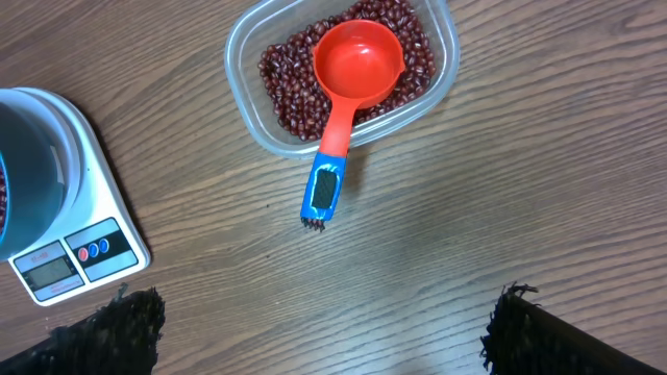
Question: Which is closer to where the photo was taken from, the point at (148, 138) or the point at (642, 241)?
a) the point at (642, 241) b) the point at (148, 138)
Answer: a)

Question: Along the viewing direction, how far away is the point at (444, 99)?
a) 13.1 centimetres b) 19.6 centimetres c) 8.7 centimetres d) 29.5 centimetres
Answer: d)

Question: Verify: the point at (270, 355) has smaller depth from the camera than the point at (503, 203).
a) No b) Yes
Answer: a)

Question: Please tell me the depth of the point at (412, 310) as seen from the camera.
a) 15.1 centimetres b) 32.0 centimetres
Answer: b)

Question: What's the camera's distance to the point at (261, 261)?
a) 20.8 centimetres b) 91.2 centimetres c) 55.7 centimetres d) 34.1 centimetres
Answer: d)

